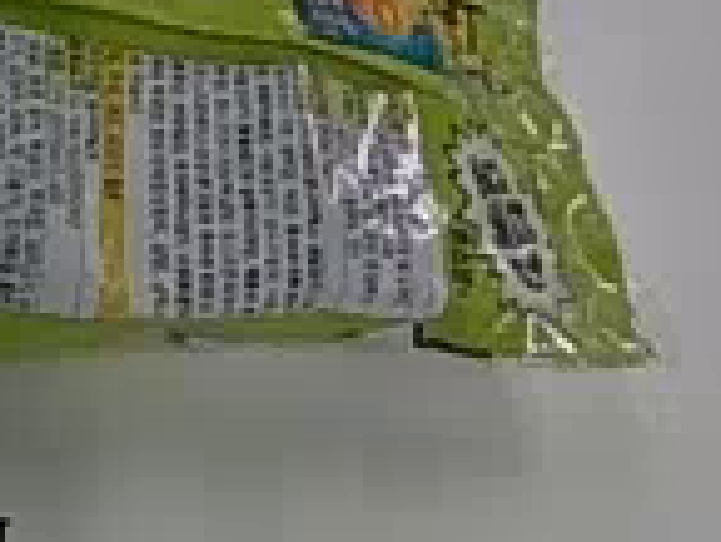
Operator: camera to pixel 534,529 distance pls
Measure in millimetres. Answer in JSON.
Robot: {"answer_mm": 275}
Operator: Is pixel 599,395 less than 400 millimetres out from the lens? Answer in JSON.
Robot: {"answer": true}
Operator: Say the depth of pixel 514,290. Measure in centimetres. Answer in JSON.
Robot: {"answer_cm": 26.1}
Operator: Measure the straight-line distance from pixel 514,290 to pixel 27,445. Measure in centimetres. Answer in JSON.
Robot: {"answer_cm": 11.7}
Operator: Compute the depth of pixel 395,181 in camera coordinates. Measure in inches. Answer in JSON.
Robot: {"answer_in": 9.9}
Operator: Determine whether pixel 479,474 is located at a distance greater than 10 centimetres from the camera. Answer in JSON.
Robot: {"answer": true}
